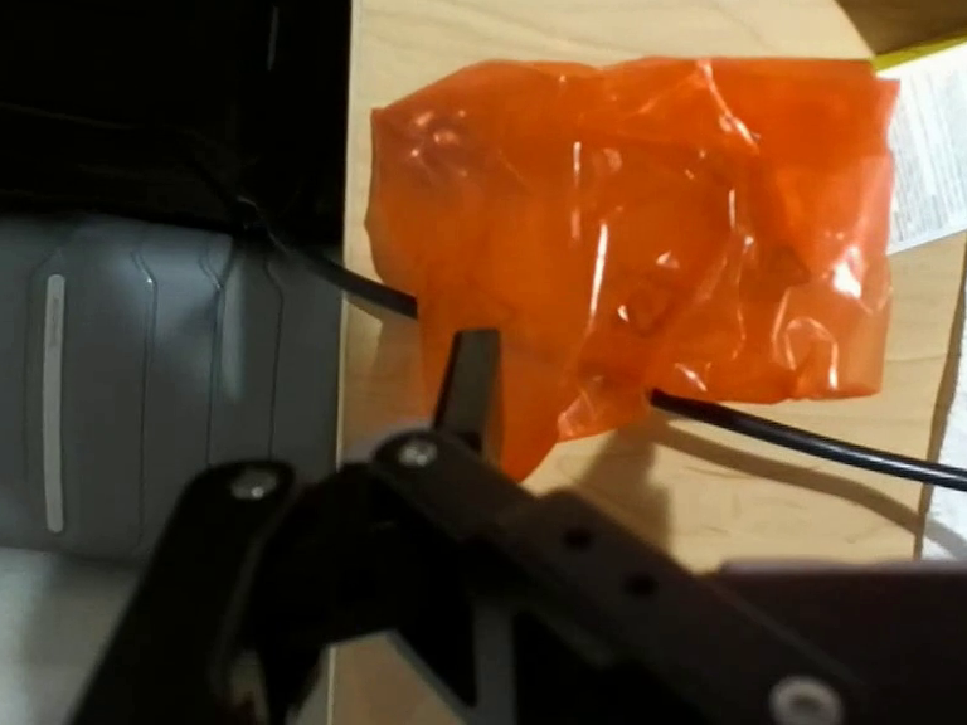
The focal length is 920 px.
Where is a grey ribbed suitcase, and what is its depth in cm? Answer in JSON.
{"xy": [66, 355], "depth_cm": 83.6}
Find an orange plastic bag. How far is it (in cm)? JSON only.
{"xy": [631, 210], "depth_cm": 23.5}
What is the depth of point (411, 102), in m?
0.267
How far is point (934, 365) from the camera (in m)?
0.305
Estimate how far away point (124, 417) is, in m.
0.849
